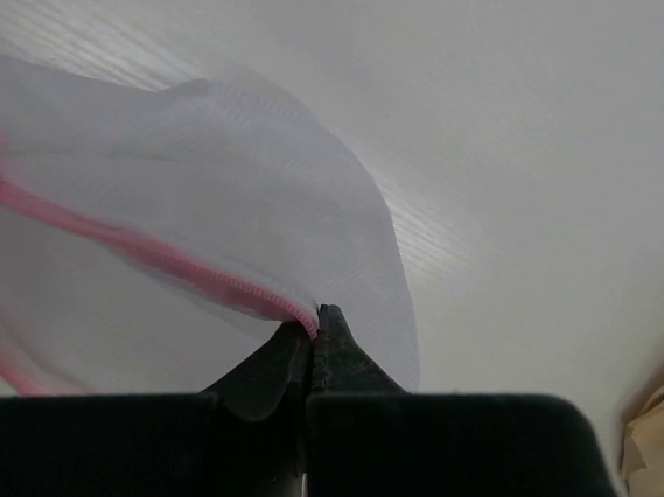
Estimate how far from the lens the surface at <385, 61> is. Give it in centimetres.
21.8 cm

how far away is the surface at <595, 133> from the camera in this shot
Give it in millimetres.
275 mm

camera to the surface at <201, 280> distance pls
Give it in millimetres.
207 mm

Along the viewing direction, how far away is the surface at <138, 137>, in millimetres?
184 mm

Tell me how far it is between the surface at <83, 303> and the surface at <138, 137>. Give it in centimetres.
7.4 cm

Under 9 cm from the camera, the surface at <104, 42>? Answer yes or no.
No

